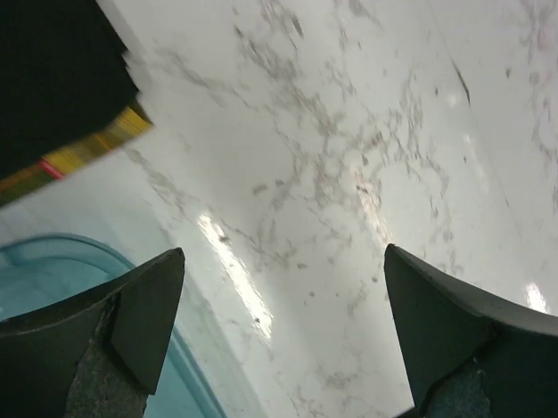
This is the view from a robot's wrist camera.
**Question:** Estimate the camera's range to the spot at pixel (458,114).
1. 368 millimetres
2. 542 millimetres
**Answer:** 1

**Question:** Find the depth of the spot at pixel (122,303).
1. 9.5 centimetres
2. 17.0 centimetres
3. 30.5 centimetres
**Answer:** 1

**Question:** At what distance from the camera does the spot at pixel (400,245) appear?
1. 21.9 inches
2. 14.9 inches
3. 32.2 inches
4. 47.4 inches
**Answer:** 2

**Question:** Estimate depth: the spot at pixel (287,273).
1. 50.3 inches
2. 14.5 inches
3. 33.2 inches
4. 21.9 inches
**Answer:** 2

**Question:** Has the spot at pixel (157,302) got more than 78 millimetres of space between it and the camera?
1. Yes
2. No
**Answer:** 1

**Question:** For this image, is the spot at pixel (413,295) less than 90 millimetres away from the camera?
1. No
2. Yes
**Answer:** 1

